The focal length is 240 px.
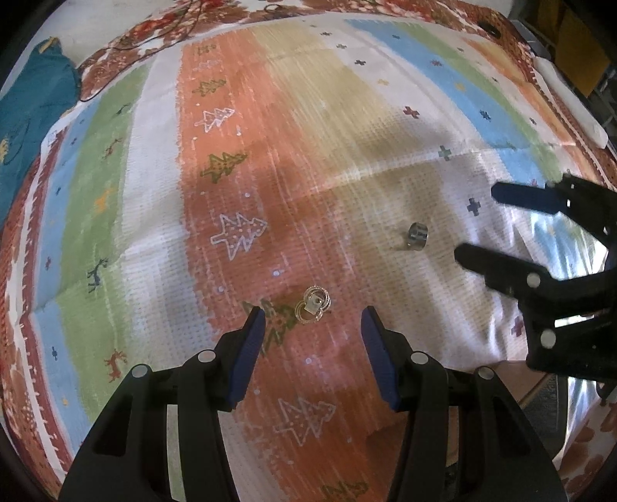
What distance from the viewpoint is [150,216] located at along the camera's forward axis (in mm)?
165

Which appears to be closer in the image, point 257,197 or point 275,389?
point 275,389

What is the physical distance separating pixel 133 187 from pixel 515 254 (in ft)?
1.207

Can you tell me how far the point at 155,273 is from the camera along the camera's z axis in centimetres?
15.2

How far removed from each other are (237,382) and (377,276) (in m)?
0.114

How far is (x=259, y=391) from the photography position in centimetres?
13.2

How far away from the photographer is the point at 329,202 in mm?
172

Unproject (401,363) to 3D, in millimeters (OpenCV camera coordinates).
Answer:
(32, 39, 75)

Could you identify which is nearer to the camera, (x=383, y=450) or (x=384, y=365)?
(x=384, y=365)

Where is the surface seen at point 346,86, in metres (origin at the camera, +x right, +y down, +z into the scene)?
(0.037, -0.185, 0.212)

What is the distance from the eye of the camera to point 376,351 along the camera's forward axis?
3.63 inches

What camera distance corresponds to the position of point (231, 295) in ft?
0.497

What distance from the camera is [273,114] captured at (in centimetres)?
19.8

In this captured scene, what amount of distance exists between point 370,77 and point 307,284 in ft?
0.816

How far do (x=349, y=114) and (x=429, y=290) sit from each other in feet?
0.570

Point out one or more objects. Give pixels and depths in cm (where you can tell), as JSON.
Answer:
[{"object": "small card", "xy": [312, 307], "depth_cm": 15.2}, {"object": "silver ring", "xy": [417, 233]}]

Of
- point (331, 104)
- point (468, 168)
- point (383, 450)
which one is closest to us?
point (383, 450)

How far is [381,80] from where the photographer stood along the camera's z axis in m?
0.218
